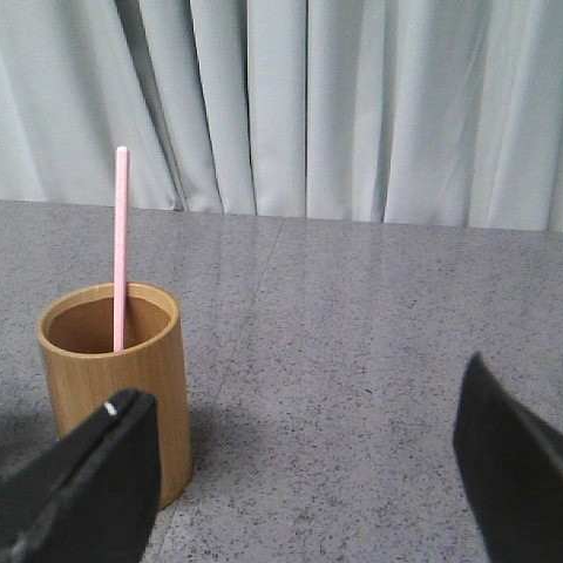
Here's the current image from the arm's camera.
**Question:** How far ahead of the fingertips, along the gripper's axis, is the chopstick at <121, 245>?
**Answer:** about 24.8 cm

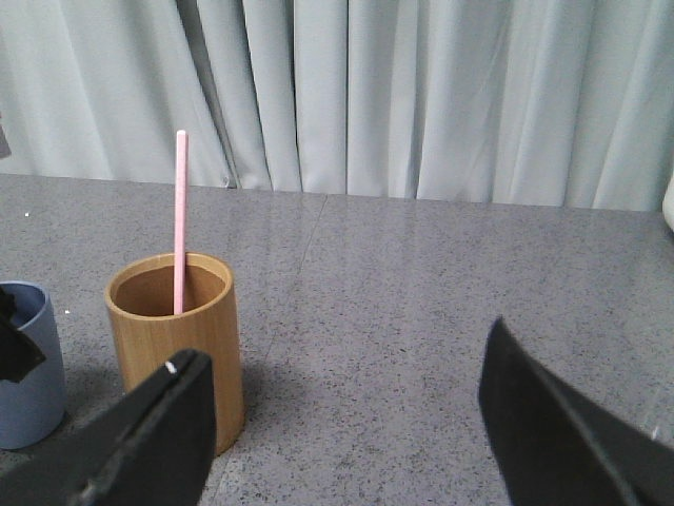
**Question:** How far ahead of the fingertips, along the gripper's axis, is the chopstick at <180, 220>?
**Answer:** about 24.6 cm

